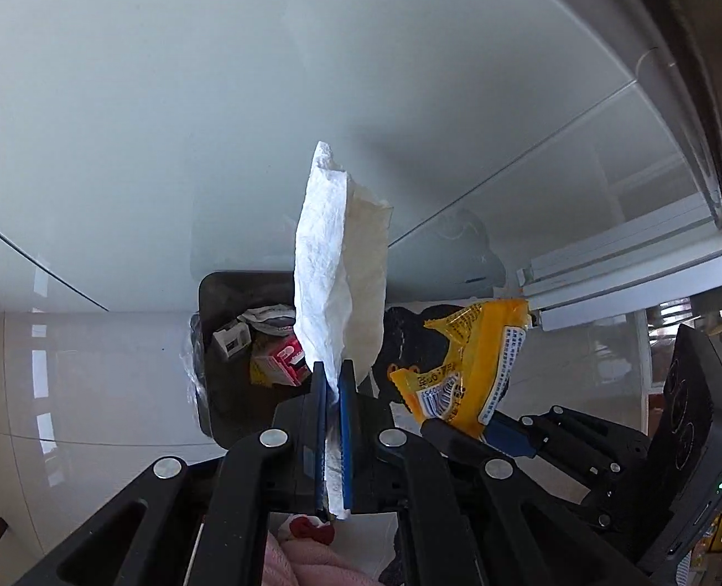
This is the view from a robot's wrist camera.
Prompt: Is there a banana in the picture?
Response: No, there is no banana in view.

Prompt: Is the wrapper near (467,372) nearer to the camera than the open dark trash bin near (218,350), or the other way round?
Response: The wrapper.

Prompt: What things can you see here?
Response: A black gripper, a white tissue, a yellow wrapper, a dark bin with small boxes and other trash in it, and a shiny tiled floor and wall.

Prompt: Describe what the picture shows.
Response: A black gripper holds a crumpled white tissue above an open dark bin on a tiled floor, with a yellow wrapper off to the right.

